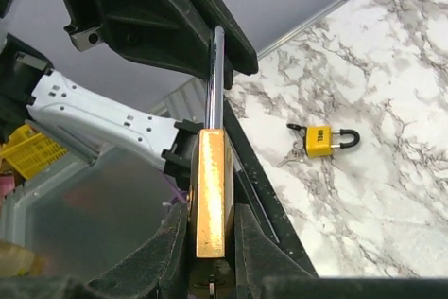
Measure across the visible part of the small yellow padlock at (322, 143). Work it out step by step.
True span ≈ 4.5 cm
Edges: (321, 155), (324, 126)
Span in the image = sqrt((324 - 321)^2 + (155 - 126)^2) = 29 px
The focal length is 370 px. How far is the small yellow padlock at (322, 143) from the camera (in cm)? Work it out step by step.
Distance = focal length * true span / span in the image = 370 * 4.5 / 29 = 57.4 cm
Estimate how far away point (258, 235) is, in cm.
10.7
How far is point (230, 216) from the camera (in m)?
0.11
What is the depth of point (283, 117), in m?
0.64
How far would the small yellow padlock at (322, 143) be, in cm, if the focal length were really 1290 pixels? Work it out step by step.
Distance = focal length * true span / span in the image = 1290 * 4.5 / 29 = 200.2 cm
